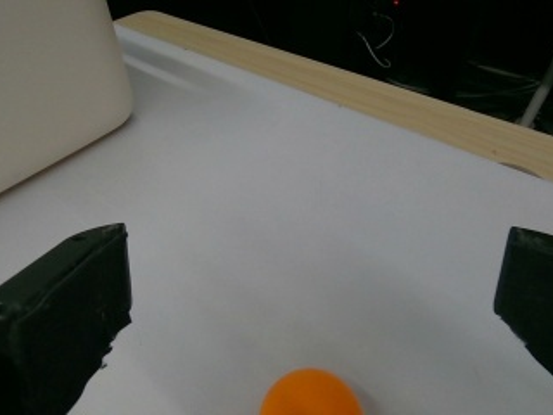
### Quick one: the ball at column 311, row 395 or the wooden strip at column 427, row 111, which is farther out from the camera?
wooden strip

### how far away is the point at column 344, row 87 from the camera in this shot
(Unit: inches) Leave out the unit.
15.6

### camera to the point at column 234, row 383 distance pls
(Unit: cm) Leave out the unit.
17.2

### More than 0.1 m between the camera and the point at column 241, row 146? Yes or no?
Yes.

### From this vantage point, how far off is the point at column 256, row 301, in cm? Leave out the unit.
20.1

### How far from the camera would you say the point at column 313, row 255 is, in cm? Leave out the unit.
22.1

